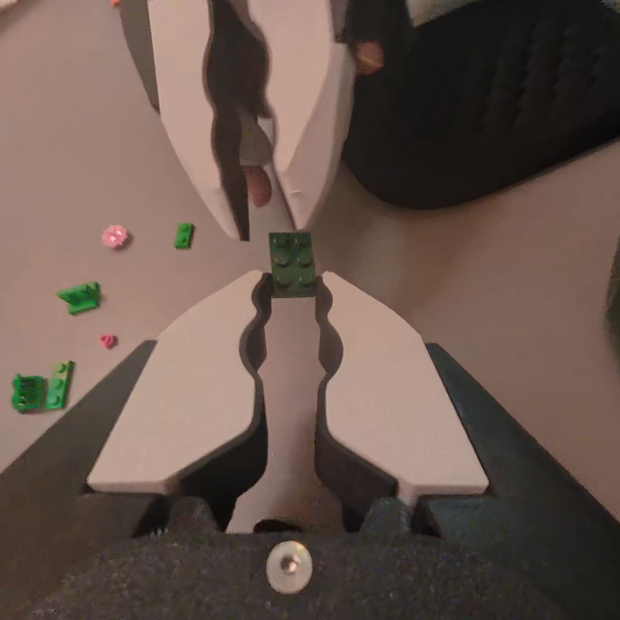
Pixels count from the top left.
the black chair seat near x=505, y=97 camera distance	0.21 m
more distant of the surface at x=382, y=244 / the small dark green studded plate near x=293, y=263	the surface at x=382, y=244
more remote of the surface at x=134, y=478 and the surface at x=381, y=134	the surface at x=381, y=134
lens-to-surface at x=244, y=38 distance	0.14 m
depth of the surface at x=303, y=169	0.12 m
